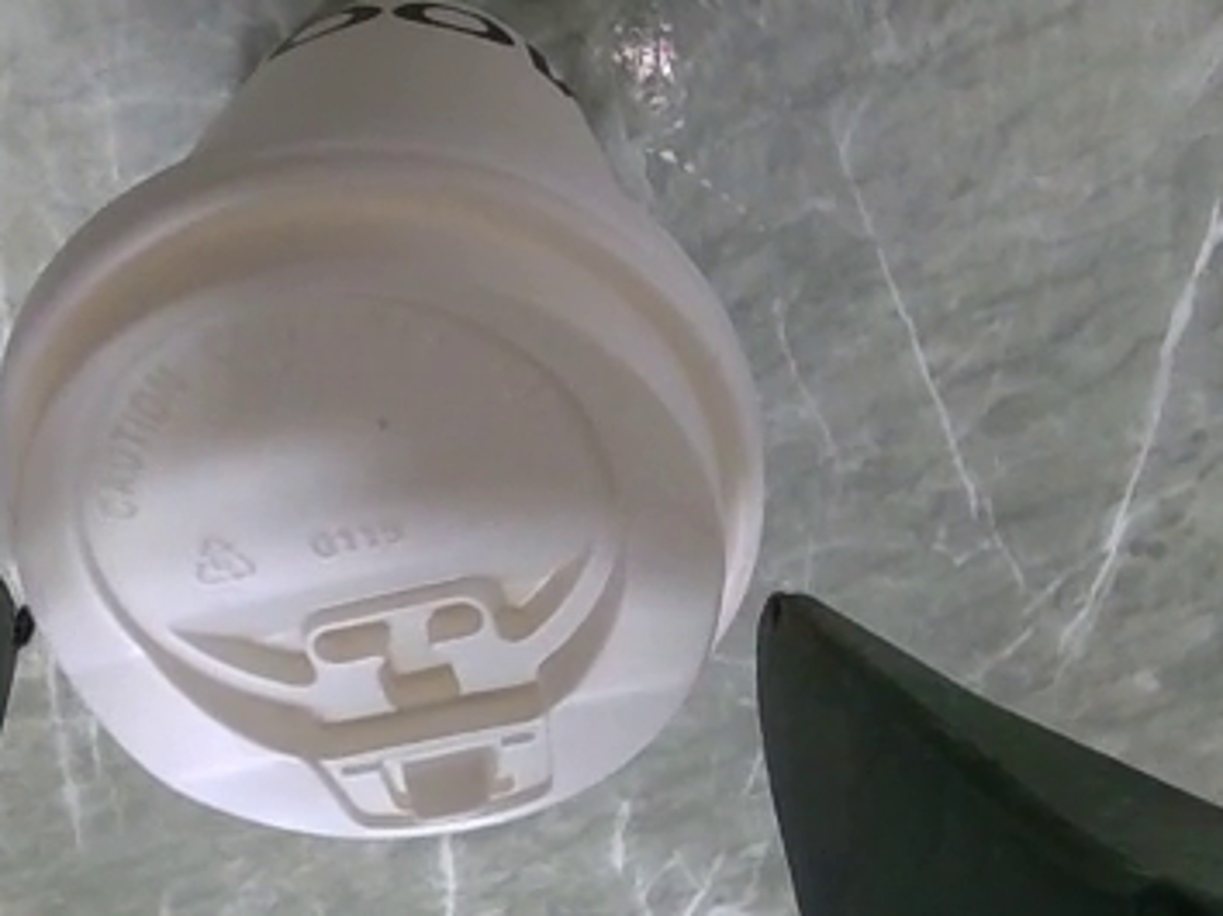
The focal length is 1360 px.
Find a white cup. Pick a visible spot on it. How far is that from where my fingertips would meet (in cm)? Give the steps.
Where the fingertips would meet: pixel (380, 612), depth ≈ 14.9 cm
White cup: pixel (374, 451), depth ≈ 13.2 cm
Forward = object depth − fingertip depth = 13.2 − 14.9 = -1.7 cm
Right of the fingertips ≈ 0.0 cm
Down from the fingertips ≈ -1.8 cm
Total distance = √(forward² + right² + down²) = √((-1.7)² + 0.0² + (-1.8)²) = 2.5 cm
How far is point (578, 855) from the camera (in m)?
0.355
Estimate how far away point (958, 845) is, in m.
0.091
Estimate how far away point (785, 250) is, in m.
0.257
